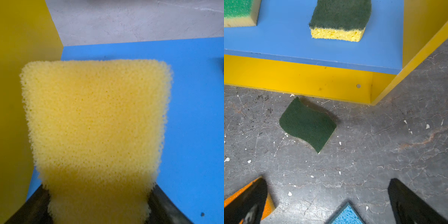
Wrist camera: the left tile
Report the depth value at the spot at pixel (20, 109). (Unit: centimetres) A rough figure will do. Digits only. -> 10
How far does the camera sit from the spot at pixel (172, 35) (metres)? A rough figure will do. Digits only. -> 0.38
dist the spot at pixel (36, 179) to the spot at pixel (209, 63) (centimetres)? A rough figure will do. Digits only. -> 23
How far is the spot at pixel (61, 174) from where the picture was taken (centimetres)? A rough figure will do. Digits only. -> 6
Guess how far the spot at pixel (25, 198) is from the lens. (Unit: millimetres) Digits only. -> 109
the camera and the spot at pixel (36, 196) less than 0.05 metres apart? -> no
